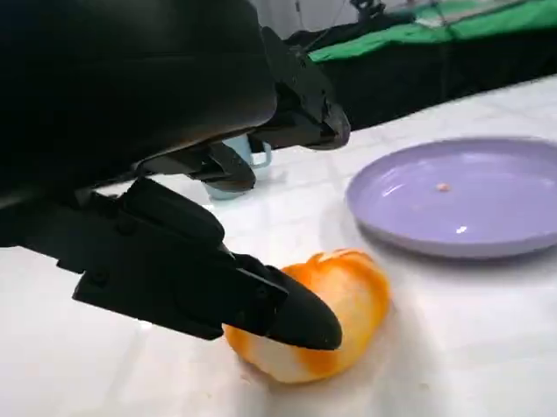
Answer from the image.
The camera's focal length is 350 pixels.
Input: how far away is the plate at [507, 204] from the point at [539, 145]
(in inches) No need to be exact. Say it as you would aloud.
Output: three inches
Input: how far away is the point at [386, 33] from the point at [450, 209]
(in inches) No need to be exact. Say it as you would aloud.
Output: twenty-seven inches
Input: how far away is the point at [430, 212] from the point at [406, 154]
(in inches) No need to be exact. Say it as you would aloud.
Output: four inches
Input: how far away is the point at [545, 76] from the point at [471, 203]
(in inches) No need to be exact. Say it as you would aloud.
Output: twenty-nine inches
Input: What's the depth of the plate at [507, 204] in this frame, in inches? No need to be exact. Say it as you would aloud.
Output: eleven inches
